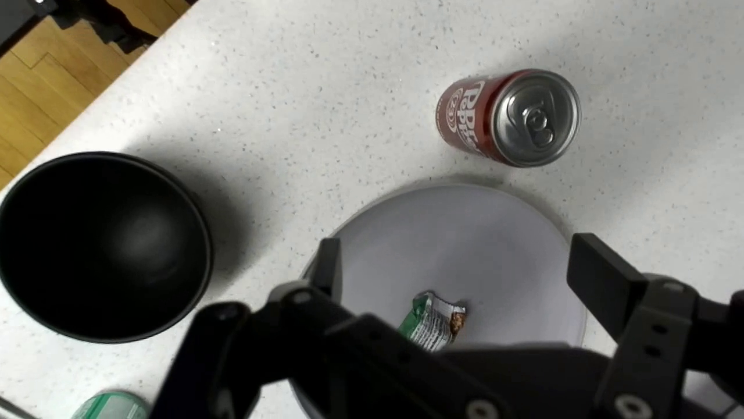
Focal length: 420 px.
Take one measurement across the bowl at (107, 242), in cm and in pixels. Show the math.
Real size ≈ 12.0 cm
Edge pixels: (106, 152), (106, 342)
Size in the image = 342 − 152 = 190 px
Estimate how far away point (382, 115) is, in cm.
32.7
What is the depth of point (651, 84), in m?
0.358
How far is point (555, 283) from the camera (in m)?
0.379
